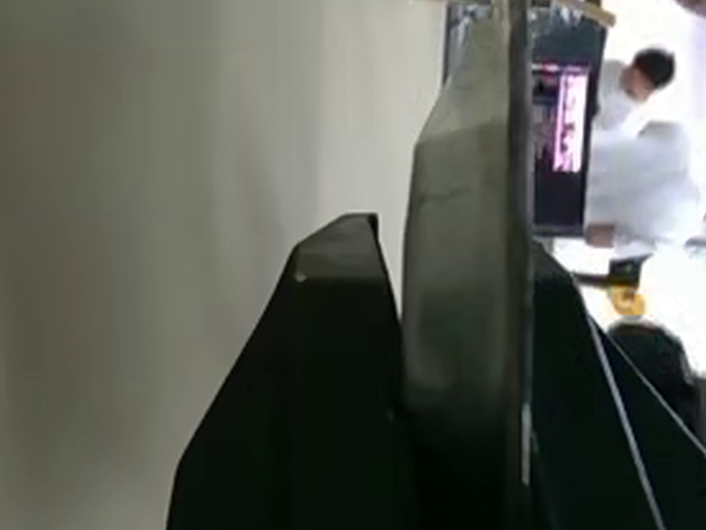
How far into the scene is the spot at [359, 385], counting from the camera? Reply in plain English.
The spot at [359, 385] sits about 6.8 cm away.
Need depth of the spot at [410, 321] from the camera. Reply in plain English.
Maybe 7.0 cm.
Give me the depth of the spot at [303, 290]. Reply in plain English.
About 7.7 cm from the camera.
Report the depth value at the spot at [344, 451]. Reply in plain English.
Estimated at 6.4 cm.
